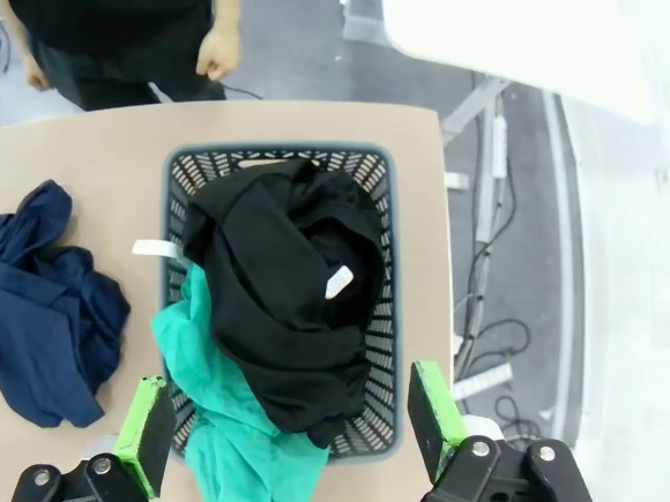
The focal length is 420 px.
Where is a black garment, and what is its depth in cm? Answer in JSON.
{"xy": [270, 230], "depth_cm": 30.8}
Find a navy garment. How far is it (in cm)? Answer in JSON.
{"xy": [47, 316], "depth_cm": 40.0}
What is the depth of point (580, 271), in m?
1.41
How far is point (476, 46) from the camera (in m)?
0.55
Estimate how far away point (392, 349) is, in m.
0.39
